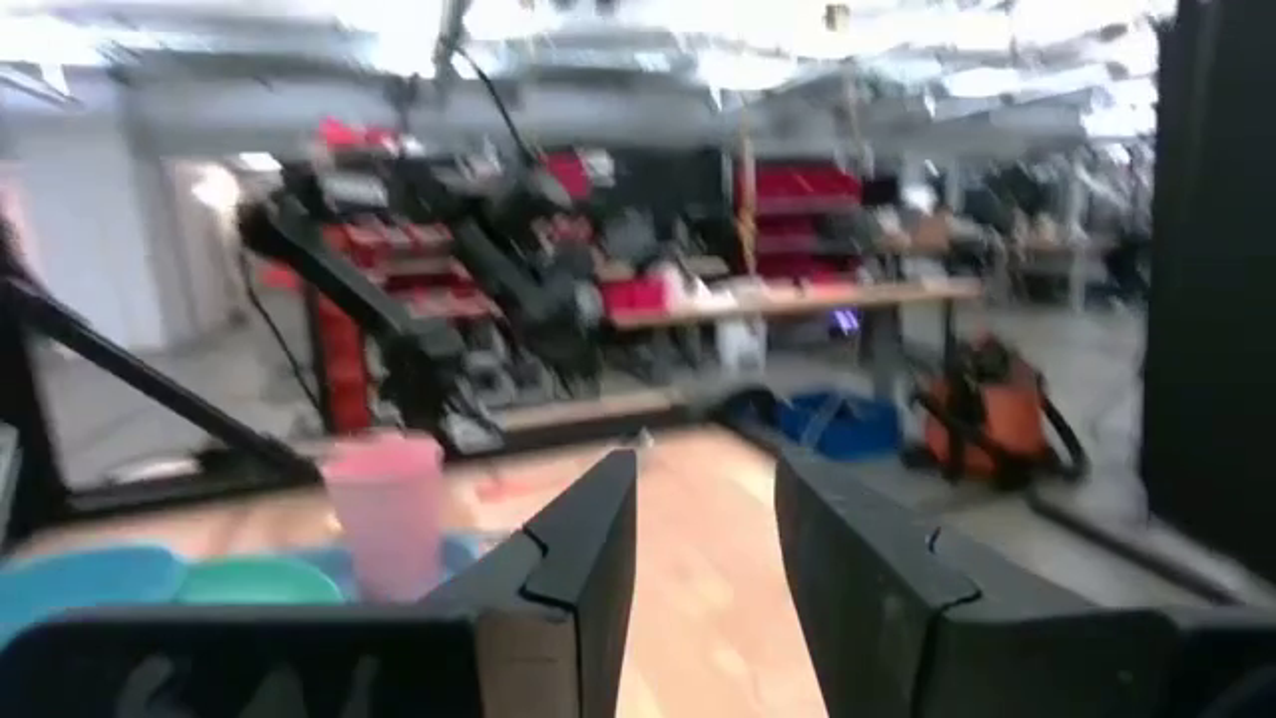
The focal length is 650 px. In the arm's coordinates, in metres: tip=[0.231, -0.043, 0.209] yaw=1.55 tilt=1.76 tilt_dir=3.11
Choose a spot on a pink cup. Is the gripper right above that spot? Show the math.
Pink cup: pixel (383, 469)
Where the gripper would land: below the image
Error right in the image ≈ -0.209 m
Error up in the image ≈ 0.351 m
Image right, in the arm's axes = (cos(yaw), sin(yaw)) = (cos(1.55), sin(1.55)) = (0.021, 1.000)
Image up, in the arm's axes = (-sin(yaw), cos(yaw)) = (-1.000, 0.021)
Move = error right · image right + error up · image up = -0.209 · (0.021, 1.000) + 0.351 · (-1.000, 0.021) = (-0.355, -0.202) m
Goal = tip + move = (0.231, -0.043) + (-0.355, -0.202) = (-0.124, -0.245) m
Distance to move = √((-0.355)² + (-0.202)²) = 0.408 m
Lined up (within 0.02 m)? 0.408 ≥ 0.02, so no
